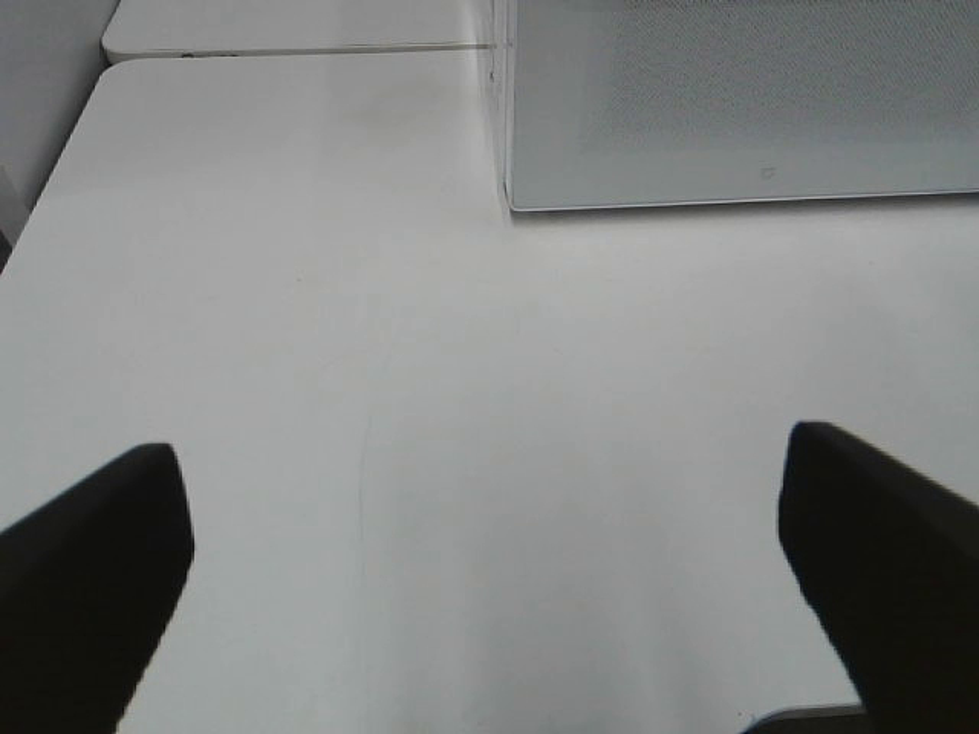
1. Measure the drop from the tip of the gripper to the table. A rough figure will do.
250 millimeters
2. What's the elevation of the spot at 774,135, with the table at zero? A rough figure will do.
66 millimeters
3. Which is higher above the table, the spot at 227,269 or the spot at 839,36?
The spot at 839,36
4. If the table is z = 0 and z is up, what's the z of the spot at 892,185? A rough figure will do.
17 millimeters
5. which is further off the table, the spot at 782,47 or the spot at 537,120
The spot at 782,47
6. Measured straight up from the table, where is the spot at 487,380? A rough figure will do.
0 millimeters
